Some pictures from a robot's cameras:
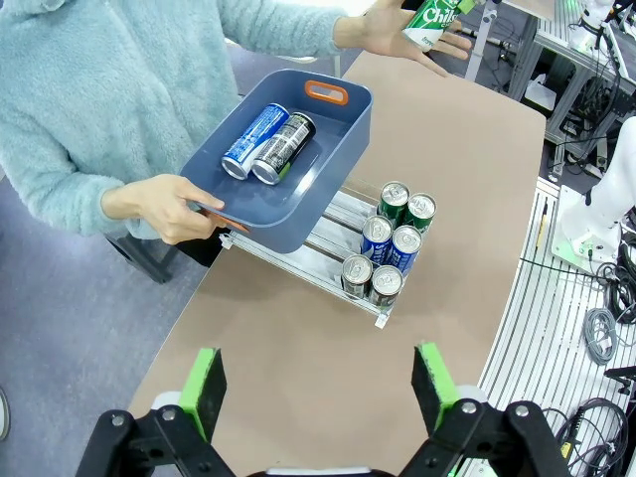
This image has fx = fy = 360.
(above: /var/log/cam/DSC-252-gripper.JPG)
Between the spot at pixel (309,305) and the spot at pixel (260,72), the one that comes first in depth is the spot at pixel (309,305).
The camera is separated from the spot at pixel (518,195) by 30.1 inches.
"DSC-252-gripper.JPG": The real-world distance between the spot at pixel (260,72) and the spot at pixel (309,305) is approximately 80.4 inches.
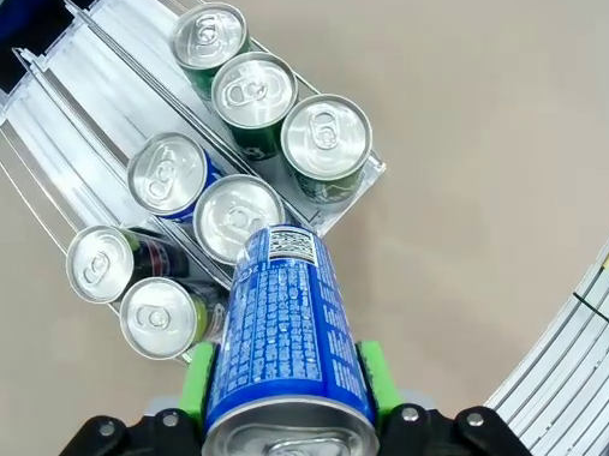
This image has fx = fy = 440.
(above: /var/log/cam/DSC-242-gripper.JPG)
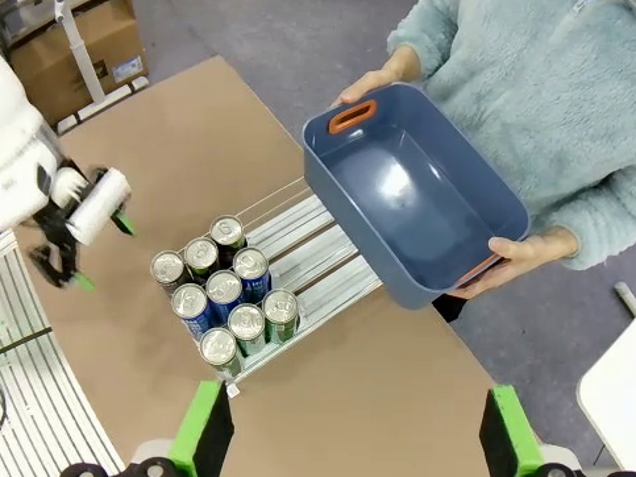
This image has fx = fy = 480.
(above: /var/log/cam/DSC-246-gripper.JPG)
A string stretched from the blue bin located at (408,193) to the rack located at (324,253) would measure 8.8 inches.
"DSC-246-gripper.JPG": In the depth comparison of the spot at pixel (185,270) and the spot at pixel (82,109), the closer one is the spot at pixel (185,270).
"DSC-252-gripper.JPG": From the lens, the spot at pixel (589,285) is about 31.1 inches away.
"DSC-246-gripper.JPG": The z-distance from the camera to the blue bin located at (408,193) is 27.1 inches.
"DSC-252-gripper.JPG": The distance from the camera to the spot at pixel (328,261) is 28.5 inches.
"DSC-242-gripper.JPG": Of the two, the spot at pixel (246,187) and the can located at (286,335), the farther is the spot at pixel (246,187).
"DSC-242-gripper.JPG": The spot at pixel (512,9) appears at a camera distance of 15.6 inches.
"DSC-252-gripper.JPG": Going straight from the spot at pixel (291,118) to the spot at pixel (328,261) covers 11.8 inches.
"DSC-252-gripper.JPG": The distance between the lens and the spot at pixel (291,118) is 21.8 inches.
